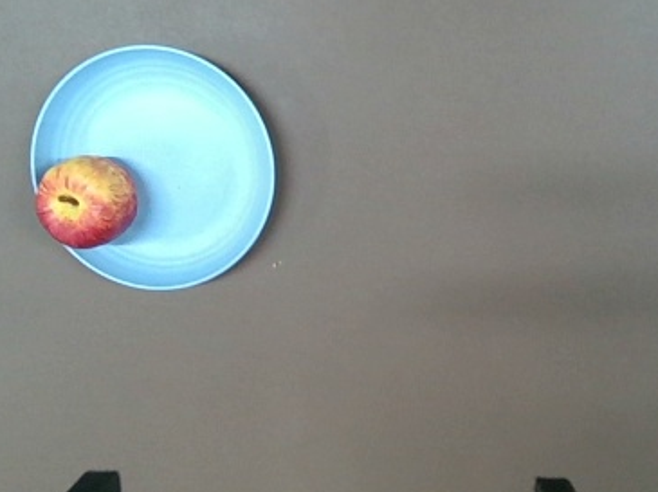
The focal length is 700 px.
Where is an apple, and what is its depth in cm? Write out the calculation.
Pixel: (85, 199)
Opposite edges: (36, 201), (136, 201)
Apparent size = 136 − 36 = 100 px
Actual size ≈ 7.3 cm
Depth = focal length × actual size ÷ apparent size = 700 × 7.3 ÷ 100 = 51.1 cm
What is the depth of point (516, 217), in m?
0.601
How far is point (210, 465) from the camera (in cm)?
65.3
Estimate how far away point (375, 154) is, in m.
0.588
